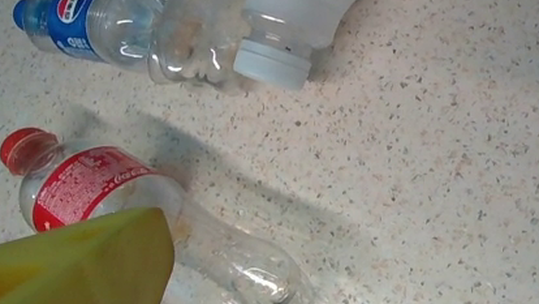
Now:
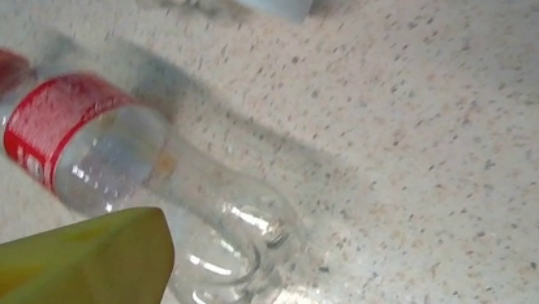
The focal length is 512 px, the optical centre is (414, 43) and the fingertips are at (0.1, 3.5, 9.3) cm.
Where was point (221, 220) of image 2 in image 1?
[233, 282]
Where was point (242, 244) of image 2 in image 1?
out of view
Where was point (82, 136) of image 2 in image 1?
[104, 206]
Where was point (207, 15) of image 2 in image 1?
[216, 86]
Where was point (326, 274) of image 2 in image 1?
out of view
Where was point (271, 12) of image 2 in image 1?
[272, 81]
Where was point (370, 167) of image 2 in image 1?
[371, 223]
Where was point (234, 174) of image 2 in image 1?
[244, 236]
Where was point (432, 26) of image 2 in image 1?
[422, 84]
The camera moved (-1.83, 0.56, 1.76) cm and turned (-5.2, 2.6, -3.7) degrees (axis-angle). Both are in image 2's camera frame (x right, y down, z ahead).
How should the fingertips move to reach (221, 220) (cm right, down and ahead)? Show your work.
Same point in image 1: (233, 282)
Lens distortion: small
Corrected for the turn = (233, 282) rotated by (5.2, -2.6, 3.7) degrees = (200, 219)
Parallax in x = 200 − 221 = -21 px
Pixels from centre = 200 − 414 = -214 px
Depth = (focal length × move right − pixels from centre × move ahead) ÷ parallax = (512 × (-1.83) − (-214) × 1.76) ÷ (-21) = (-936.96 − (-376.64)) ÷ (-21) = -560.32 ÷ (-21) = 26.7 cm
Right of the camera ≈ -10.2 cm
Down from the camera ≈ 9.3 cm
Offset = (right, down, depth) − fingertips = (-10.2, 9.3, 26.7) − (0.1, 3.5, 9.3) = (-10.3, 5.8, 17.4) cm
Would closing now pinch that exact spot? no
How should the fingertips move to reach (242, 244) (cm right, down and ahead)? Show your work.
Same point in image 1: out of view, so can't triangulate
Estimated depth ≈ 22.0 cm
Right of the camera = (x − centre x) × depth ÷ focal length = (242 − 414) × 22.0 ÷ 512 = -7.4 cm
Down from the camera = (y − centre y) × depth ÷ focal length = (244 − 43) × 22.0 ÷ 512 = 8.6 cm
Offset = (right, down, depth) − fingertips = (-7.4, 8.6, 22.0) − (0.1, 3.5, 9.3) = (-7.5, 5.1, 12.7) cm
Would closing now pinch that exact spot? no
